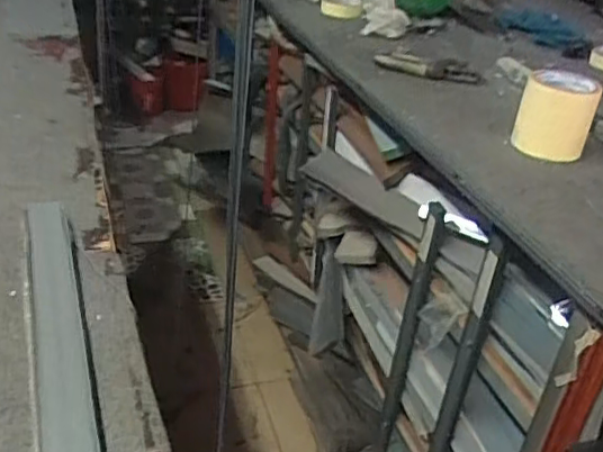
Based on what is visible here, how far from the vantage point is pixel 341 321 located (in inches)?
54.50

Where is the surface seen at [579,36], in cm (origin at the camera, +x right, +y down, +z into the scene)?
(57.0, -38.7, 143.9)

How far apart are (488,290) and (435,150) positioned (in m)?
0.201

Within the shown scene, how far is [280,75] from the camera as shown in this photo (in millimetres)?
1609

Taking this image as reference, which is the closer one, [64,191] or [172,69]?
[64,191]

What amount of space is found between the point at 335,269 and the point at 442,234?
36.6cm

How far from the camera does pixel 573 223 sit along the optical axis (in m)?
0.782

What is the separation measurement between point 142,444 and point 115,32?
1861 millimetres

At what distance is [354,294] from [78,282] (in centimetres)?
74.4

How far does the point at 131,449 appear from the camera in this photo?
1.850 feet

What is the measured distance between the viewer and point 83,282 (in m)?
0.728

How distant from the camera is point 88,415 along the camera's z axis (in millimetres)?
564

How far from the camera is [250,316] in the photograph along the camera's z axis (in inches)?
84.94

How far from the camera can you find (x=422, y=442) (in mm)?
1138

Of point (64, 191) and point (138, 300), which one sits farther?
point (138, 300)

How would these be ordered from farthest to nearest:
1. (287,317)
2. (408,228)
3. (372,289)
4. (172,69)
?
(172,69) → (287,317) → (372,289) → (408,228)

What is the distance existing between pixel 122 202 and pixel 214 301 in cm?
54.4

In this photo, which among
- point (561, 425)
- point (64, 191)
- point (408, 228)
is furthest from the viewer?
point (408, 228)

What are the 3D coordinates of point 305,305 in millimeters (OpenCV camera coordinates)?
(11, 224, 1920)

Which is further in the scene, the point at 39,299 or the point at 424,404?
the point at 424,404

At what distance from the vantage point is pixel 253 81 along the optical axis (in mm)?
1617

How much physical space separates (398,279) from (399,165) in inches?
9.23

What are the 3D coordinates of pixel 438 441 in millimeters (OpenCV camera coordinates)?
(215, 339, 1068)
